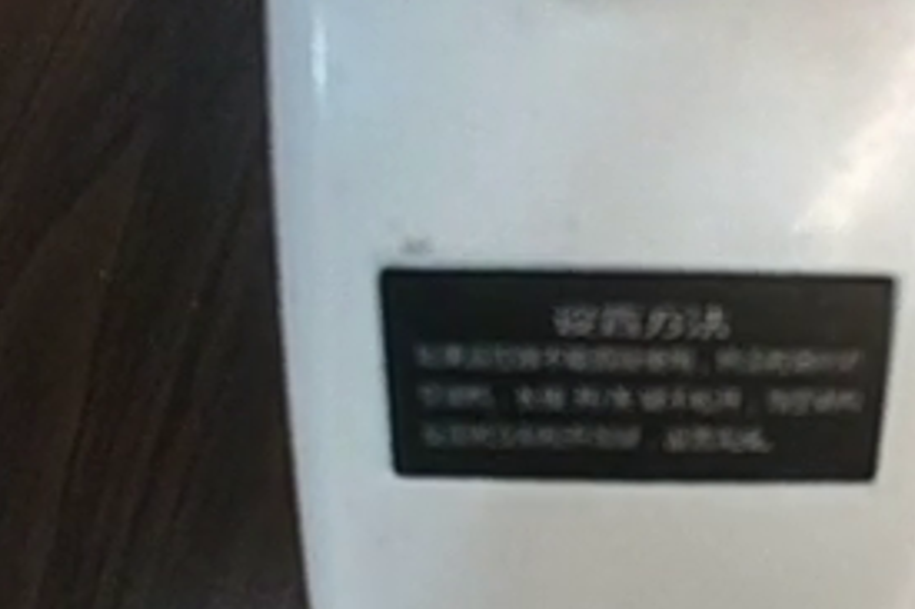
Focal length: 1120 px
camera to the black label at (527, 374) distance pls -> I'd say 7.9cm.
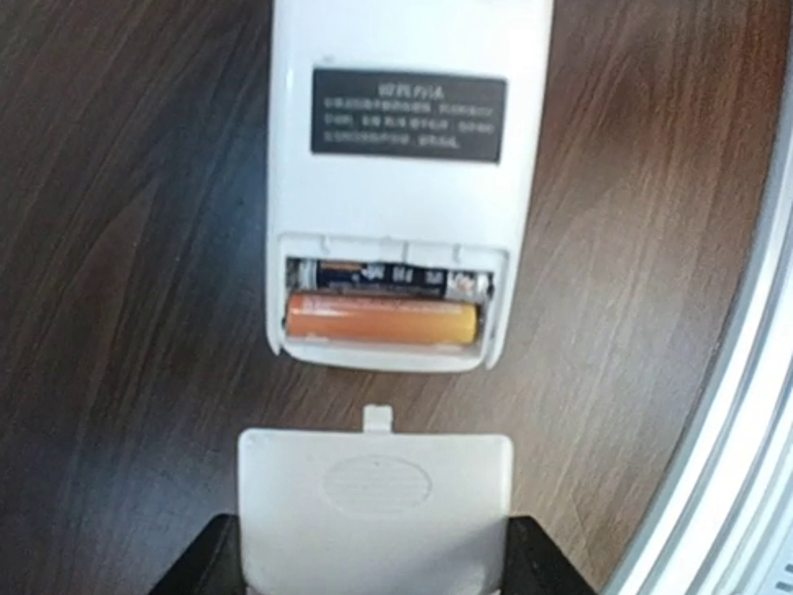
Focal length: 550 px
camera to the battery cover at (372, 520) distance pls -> I'd say 8.8cm.
